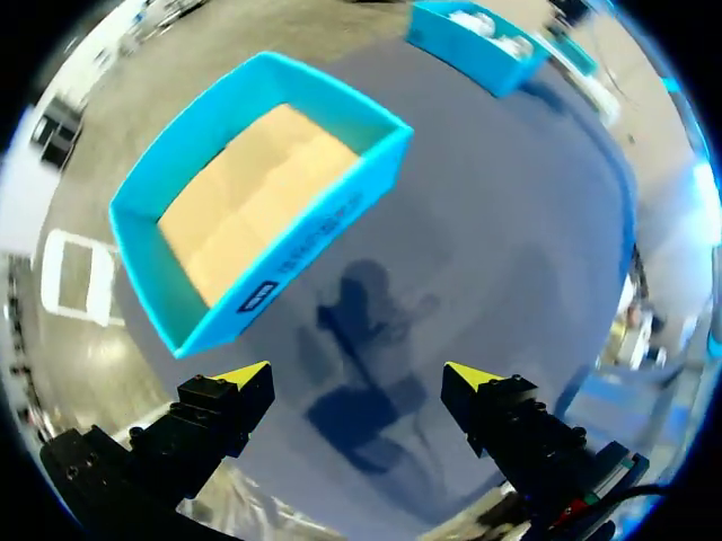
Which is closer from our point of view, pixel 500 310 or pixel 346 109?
pixel 346 109

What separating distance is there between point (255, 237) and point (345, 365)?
242mm

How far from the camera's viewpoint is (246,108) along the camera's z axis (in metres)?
0.32

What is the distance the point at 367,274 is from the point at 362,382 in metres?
0.17

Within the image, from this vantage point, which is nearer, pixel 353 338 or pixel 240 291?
pixel 240 291

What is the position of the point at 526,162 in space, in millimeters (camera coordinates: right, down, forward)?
(360, -244, 378)

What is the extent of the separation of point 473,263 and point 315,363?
0.29 metres

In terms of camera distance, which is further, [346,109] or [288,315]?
[288,315]

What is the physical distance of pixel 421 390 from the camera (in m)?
0.34

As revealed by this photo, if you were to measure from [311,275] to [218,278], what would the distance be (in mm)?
160

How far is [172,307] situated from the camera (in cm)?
24.9

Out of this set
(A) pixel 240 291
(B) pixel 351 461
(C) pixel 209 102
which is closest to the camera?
(A) pixel 240 291

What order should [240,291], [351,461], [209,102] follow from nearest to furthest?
[240,291]
[209,102]
[351,461]

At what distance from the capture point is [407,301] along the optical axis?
349 mm

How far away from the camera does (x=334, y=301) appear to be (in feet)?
1.14

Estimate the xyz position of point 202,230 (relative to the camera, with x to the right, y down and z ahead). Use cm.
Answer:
(-27.2, -7.9, 34.5)

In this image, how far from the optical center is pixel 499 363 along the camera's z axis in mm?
343

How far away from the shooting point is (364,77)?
38.4 cm

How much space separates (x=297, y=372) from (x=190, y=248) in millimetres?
282

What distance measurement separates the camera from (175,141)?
25.0 cm

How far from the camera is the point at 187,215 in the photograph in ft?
1.13

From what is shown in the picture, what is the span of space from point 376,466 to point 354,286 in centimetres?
32.6

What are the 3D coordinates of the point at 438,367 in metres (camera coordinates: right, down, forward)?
(0.125, 0.145, 0.342)
